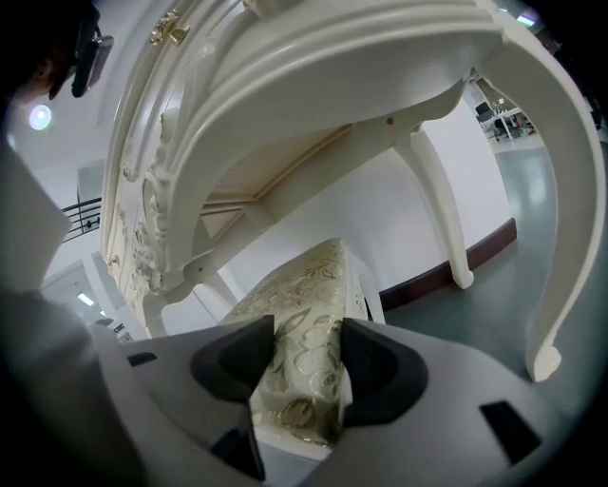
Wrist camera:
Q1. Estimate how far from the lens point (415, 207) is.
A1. About 39.3 centimetres

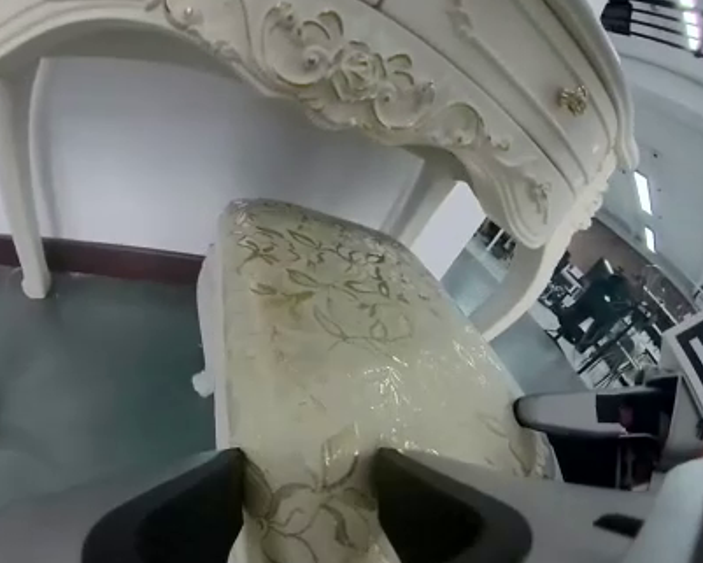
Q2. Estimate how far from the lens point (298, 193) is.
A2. About 68.1 centimetres

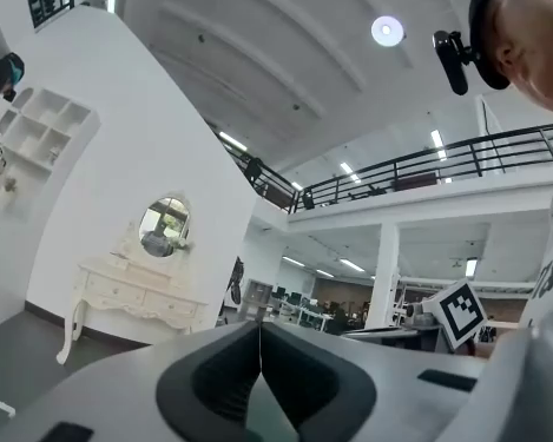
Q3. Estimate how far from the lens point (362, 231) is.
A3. About 328.5 centimetres

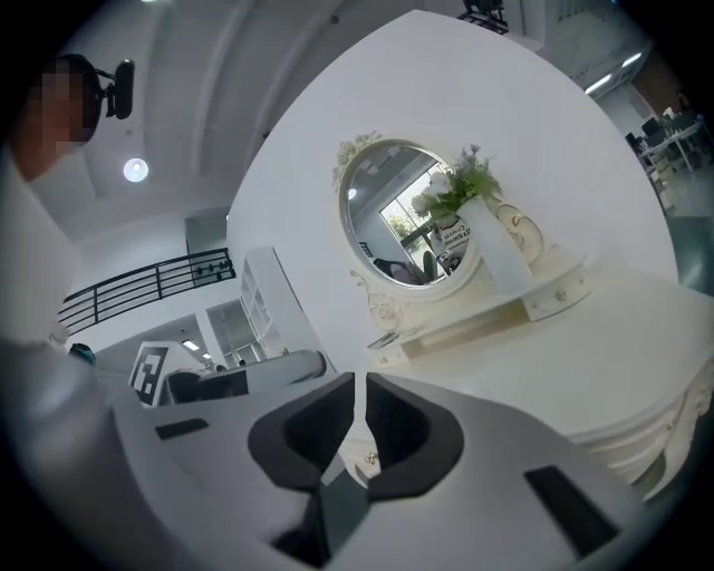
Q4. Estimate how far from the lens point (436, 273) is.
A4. About 53.4 centimetres

